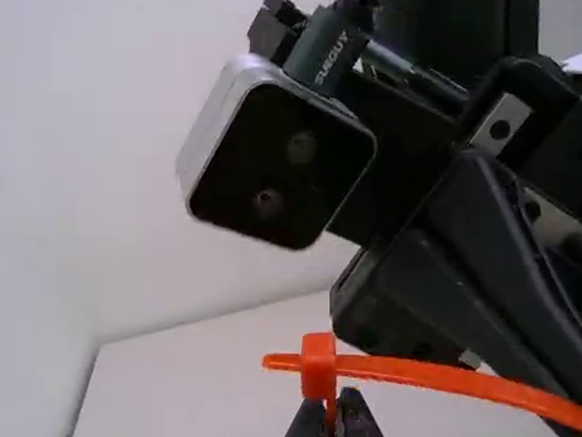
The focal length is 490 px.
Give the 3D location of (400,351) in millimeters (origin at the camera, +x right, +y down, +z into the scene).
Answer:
(36, 44, 158)

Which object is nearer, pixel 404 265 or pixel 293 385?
pixel 404 265

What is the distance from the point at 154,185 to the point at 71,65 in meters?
0.215

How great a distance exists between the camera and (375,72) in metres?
0.175

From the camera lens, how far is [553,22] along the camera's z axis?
0.834 m

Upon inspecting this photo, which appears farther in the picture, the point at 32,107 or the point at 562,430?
the point at 32,107

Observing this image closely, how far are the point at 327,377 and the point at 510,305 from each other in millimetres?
51

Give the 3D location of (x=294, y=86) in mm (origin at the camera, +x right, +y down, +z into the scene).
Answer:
(1, -32, 123)

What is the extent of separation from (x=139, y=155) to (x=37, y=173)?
159 millimetres

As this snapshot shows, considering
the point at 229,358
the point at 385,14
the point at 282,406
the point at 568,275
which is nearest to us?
the point at 568,275

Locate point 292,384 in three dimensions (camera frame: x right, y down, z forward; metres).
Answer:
(0.002, 0.252, 0.739)

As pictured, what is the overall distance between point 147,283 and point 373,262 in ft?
2.699

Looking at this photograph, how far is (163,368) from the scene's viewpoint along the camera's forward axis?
835mm

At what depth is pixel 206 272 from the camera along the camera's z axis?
36.38 inches

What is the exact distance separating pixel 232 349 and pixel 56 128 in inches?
17.80

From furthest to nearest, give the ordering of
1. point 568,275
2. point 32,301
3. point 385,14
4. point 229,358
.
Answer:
point 229,358 → point 32,301 → point 385,14 → point 568,275

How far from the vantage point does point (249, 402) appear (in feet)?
2.365

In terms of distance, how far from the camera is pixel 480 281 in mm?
112

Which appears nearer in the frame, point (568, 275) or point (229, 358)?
point (568, 275)

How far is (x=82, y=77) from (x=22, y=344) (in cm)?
39.6

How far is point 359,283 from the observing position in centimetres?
15.0

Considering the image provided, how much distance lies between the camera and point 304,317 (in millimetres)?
898

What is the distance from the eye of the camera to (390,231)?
0.152m
